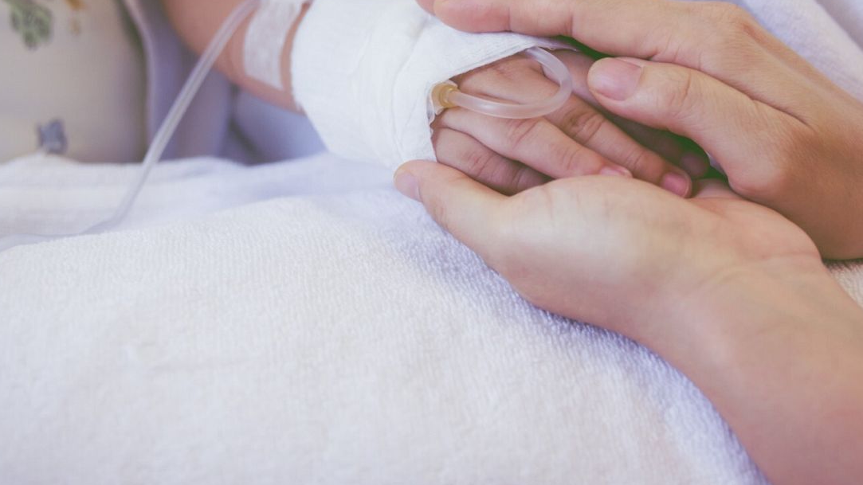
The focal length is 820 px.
Say whether the spot at pixel (660, 80) sits closer to the lens than the spot at pixel (64, 196) does. yes
i need the depth for the spot at pixel (469, 142) 241mm
which is nearer, the medical gauze wrap @ (382, 71) or the spot at pixel (531, 415) the spot at pixel (531, 415)
Tell me how far it is between the spot at pixel (531, 415) and the medical gauze wrap @ (382, 71). 106mm
